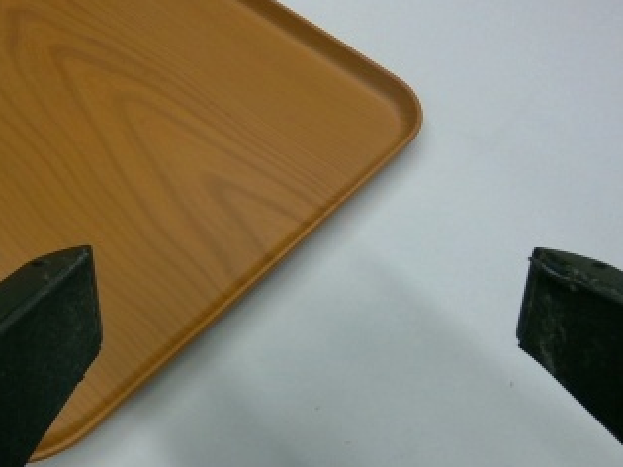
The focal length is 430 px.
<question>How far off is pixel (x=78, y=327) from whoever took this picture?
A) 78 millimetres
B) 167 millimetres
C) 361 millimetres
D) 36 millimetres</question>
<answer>A)</answer>
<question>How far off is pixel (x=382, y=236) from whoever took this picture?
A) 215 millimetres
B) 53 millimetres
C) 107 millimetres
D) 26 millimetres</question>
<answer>A)</answer>
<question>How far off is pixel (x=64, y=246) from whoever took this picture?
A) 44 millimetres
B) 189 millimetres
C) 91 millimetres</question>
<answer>B)</answer>
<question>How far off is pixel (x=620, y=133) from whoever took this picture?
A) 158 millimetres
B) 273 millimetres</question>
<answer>B)</answer>
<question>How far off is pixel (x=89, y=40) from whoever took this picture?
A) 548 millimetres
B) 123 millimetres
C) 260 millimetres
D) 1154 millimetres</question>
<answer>C)</answer>
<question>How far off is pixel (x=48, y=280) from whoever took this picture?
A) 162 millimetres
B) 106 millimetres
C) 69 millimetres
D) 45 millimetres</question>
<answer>C)</answer>
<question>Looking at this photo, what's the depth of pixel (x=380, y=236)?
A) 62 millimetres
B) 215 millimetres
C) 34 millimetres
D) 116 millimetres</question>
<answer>B)</answer>
